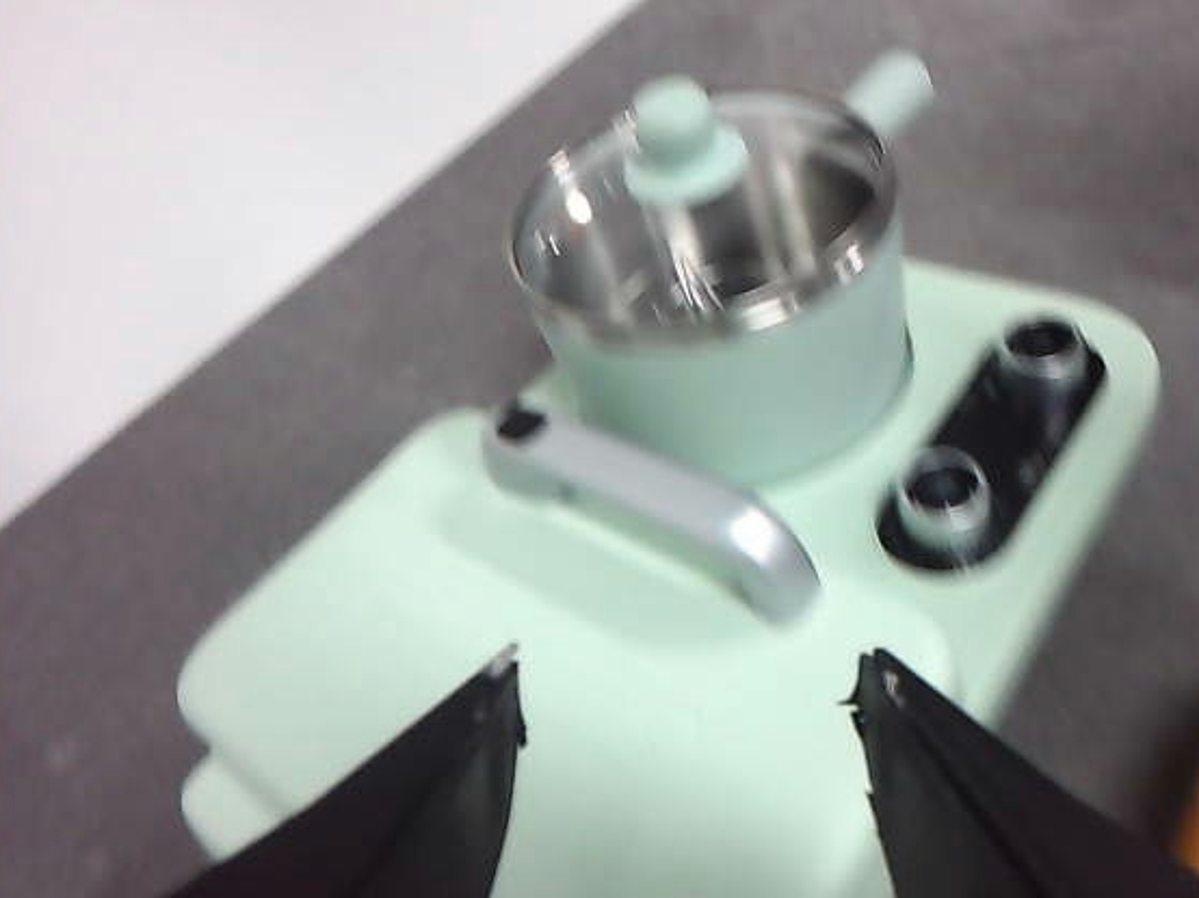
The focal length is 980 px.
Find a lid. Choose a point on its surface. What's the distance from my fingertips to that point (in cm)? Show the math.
Where the fingertips would meet: at (697, 684), depth ≈ 12.3 cm
Lid: at (613, 252), depth ≈ 43.4 cm
Forward = object depth - fingertip depth = 43.4 - 12.3 = 31.1 cm
Right of the fingertips ≈ -3.4 cm
Down from the fingertips ≈ -11.7 cm
Distance = √(forward² + right² + down²) = √(31.1² + (-3.4)² + (-11.7)²) = 33.4 cm
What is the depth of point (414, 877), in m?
0.087
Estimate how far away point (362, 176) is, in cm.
74.0
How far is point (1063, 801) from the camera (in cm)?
8.5
